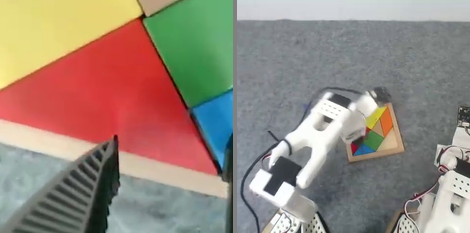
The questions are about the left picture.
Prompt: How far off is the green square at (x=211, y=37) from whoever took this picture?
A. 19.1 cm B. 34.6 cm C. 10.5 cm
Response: C.

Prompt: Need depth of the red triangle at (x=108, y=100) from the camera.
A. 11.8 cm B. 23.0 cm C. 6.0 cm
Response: A.

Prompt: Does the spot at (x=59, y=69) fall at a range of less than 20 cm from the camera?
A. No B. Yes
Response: B.

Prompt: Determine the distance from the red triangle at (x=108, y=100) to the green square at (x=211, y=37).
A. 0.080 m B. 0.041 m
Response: B.

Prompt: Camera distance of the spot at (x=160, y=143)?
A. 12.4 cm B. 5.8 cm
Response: A.

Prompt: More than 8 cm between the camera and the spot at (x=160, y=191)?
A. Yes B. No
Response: A.

